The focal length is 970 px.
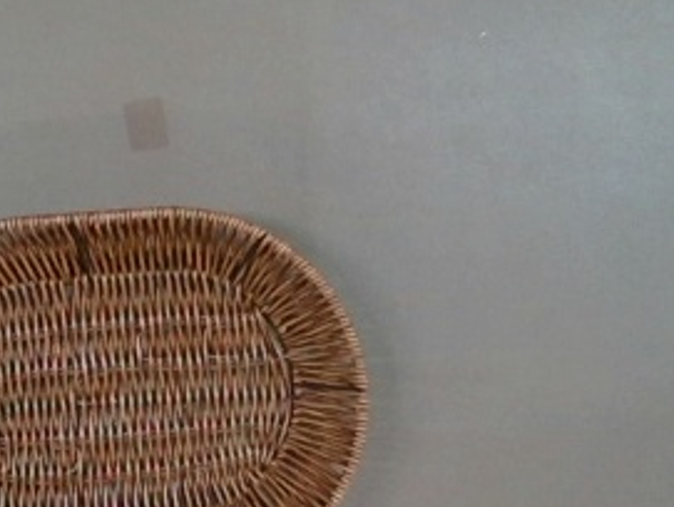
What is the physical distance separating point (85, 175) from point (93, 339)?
98 millimetres

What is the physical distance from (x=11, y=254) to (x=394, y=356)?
9.33 inches

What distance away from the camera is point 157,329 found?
1.863ft

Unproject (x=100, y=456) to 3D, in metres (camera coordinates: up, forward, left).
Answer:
(-0.122, 0.563, 0.142)

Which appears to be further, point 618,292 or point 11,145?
point 618,292

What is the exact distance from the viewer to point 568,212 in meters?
0.608

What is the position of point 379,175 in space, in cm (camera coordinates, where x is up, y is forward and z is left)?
(4.6, 59.1, -2.4)

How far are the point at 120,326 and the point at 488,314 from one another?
0.736 ft

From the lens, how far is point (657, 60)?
611 mm

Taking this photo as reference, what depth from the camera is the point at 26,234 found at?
1.732ft

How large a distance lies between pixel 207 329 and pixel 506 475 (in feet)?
0.685

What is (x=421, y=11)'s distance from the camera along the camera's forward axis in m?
0.590

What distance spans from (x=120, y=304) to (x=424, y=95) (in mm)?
219

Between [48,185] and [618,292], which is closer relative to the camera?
[48,185]

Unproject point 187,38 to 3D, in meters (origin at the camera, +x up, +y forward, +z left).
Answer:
(0.125, 0.572, 0.088)

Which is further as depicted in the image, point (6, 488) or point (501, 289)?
point (501, 289)

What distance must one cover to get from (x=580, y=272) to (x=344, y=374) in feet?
0.533

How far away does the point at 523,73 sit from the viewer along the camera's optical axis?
600 millimetres

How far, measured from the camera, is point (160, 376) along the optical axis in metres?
0.569

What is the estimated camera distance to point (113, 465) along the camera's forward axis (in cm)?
56.4

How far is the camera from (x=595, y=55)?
60.5cm
